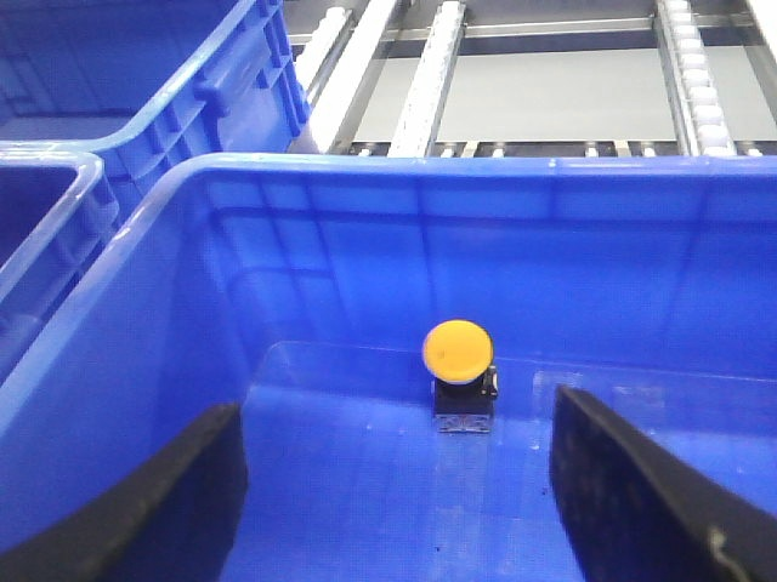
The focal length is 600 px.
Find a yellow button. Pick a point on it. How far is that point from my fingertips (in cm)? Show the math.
Where the fingertips would meet: at (400, 441), depth: about 11.7 cm
Yellow button: at (457, 348), depth: about 32.8 cm
Ahead = object depth - fingertip depth = 32.8 - 11.7 = 21.1 cm
Right of the fingertips: about 3.7 cm
Down from the fingertips: about 0.7 cm
Distance = sqrt(ahead^2 + right^2 + down^2) = sqrt(21.1^2 + 3.7^2 + 0.7^2) = 21.4 cm
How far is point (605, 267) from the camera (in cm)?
33.0
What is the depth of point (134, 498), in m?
0.08
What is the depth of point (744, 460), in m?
0.34
